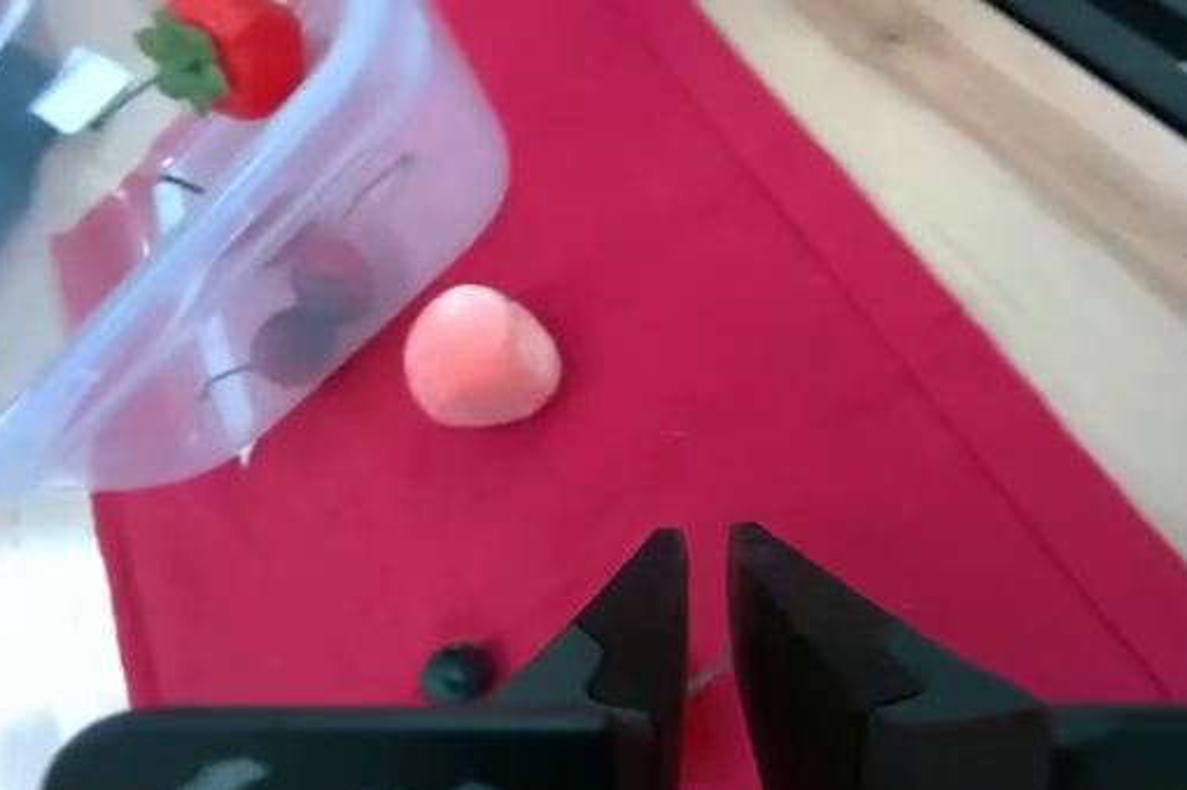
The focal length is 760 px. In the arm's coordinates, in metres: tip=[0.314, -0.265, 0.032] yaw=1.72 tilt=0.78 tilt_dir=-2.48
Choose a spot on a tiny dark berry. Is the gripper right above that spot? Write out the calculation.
Tiny dark berry: at (455, 676)
Going straight down, the gripper lands at: (771, 583)
Error right in the image ≈ -0.068 m
Error up in the image ≈ -0.017 m
Image right, in the arm's axes = (cos(yaw), sin(yaw)) = (cos(1.72), sin(1.72)) = (-0.149, 0.989)
Image up, in the arm's axes = (-sin(yaw), cos(yaw)) = (-0.989, -0.149)
Move = error right × image right + error up × image up = -0.068 × (-0.149, 0.989) + (-0.017) × (-0.989, -0.149) = (0.027, -0.065) m
Target = tip + move = (0.314, -0.265) + (0.027, -0.065) = (0.341, -0.330) m
Length of the move = √(0.027² + (-0.065)²) = 0.070 m
Lined up (within 0.02 m)? 0.070 ≥ 0.02, so no
